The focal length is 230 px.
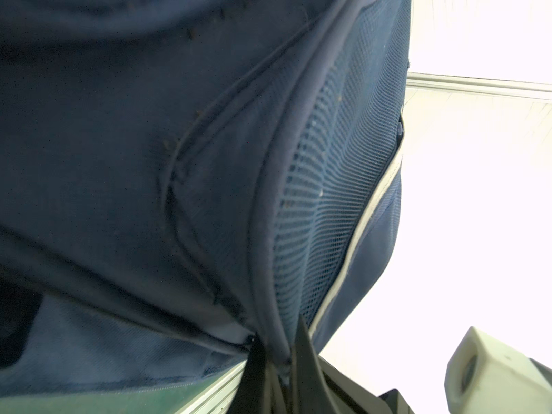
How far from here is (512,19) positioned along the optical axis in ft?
1.555

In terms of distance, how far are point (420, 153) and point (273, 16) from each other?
2.616 feet

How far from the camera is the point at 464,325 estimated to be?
595 mm

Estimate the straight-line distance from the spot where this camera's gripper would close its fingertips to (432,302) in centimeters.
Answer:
72.1

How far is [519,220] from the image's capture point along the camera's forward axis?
0.582m

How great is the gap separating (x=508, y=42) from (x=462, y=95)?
6.53 inches

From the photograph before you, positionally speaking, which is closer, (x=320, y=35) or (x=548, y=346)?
(x=320, y=35)

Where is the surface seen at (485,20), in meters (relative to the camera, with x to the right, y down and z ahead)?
(0.464, -0.386, 0.496)

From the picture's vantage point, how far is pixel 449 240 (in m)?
0.647

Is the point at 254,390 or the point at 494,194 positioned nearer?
the point at 254,390

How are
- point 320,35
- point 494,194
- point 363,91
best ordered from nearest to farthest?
point 320,35 < point 363,91 < point 494,194

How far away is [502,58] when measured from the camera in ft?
1.832

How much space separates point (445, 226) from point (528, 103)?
0.368 meters

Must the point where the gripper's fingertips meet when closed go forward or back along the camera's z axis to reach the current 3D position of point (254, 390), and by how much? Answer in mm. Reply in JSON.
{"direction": "back", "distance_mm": 31}

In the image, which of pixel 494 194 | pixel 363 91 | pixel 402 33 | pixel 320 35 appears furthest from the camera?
pixel 494 194

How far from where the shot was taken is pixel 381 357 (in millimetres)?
665

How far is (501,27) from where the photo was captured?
0.496m

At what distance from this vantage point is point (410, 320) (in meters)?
0.655

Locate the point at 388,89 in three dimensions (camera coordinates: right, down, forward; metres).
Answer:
(0.063, -0.061, 0.127)

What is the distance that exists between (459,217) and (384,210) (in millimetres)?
659

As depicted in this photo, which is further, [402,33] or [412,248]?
[412,248]

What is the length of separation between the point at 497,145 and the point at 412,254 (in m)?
0.360

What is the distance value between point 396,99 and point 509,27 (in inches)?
25.25

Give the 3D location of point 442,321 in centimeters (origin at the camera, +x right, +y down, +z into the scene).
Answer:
(44.6, 28.7, 62.0)

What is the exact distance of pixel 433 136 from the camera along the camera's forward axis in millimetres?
700

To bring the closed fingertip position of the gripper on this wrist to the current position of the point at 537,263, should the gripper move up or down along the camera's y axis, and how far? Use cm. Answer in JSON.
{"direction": "down", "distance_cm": 7.8}

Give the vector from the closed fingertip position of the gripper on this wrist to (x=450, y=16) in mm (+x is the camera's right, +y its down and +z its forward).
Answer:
(402, -461, 423)
